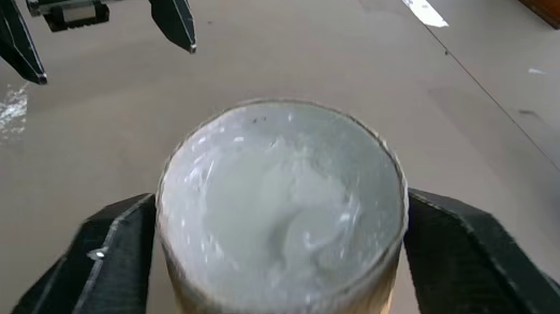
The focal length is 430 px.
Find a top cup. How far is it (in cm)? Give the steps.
Location: (281, 245)
Edges: (165, 258), (398, 258)
Apparent span = 398 - 165 = 233 px
Real span ≈ 4.7 cm
Distance from the camera = focal length * real span / apparent span = 430 * 4.7 / 233 = 8.7 cm
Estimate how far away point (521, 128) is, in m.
0.30
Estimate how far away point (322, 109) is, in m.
0.10
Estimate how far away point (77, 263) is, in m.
0.07
